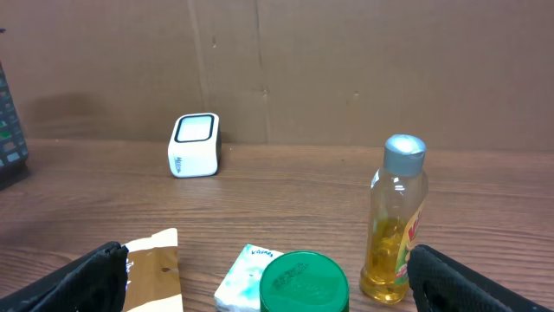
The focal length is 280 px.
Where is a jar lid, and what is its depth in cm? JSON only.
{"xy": [305, 282], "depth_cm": 20.8}
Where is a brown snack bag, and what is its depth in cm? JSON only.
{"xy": [152, 295], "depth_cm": 22.5}
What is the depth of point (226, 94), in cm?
63.1
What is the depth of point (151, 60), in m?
0.636
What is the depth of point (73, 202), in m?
0.483
